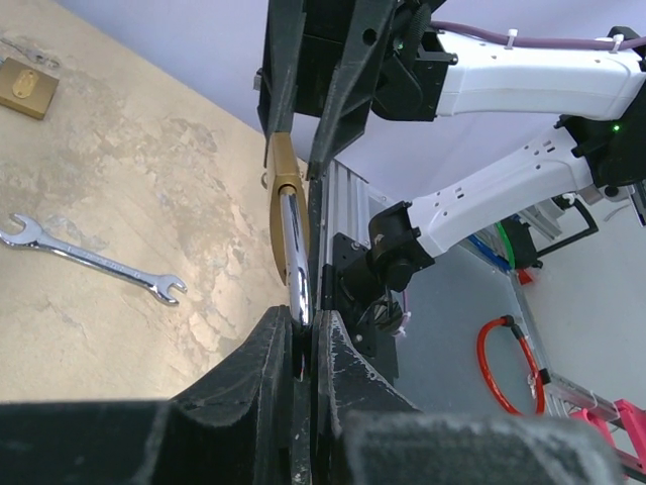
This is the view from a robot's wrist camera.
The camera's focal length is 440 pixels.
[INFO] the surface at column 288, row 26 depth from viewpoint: 22.6 cm
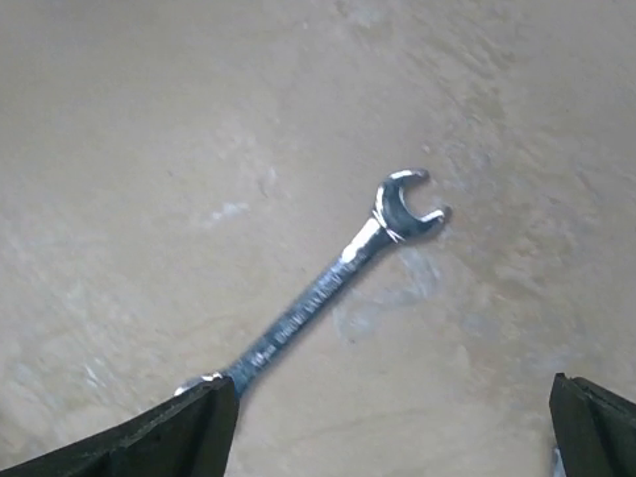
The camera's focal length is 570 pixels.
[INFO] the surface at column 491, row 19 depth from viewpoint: 29.2 cm
